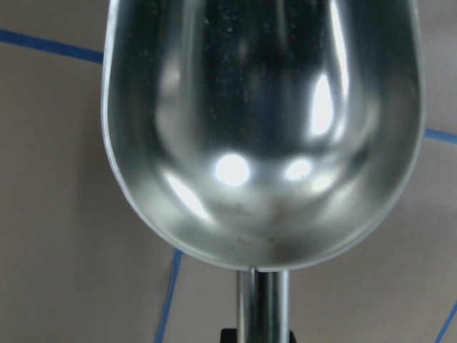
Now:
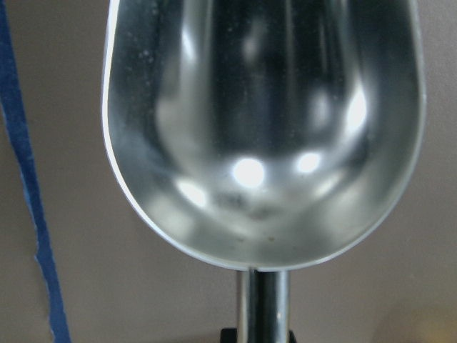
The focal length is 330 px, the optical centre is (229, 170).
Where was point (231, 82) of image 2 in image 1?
moved
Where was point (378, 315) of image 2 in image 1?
out of view
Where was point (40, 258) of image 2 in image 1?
[165, 309]
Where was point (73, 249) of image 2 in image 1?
[182, 307]
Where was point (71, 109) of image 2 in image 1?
hidden
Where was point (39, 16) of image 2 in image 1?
hidden
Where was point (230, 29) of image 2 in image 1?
moved
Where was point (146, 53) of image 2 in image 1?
moved
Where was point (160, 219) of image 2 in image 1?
moved
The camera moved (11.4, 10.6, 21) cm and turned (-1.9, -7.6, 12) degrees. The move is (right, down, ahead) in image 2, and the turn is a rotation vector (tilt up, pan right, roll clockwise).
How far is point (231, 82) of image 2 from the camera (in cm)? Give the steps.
In image 1: it moved, so can't triangulate
Depth by eye ~ 13.8 cm
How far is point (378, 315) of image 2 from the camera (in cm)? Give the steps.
In image 1: out of view, so can't triangulate
Depth by eye ~ 22.2 cm
